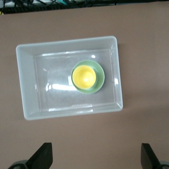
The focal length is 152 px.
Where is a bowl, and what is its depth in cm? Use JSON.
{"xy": [99, 78], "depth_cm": 53.4}
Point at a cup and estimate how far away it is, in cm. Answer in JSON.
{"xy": [84, 76], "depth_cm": 50.1}
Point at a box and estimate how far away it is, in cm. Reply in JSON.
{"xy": [27, 86], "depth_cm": 51.1}
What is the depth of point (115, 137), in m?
0.587
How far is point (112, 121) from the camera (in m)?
0.586
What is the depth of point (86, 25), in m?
0.573
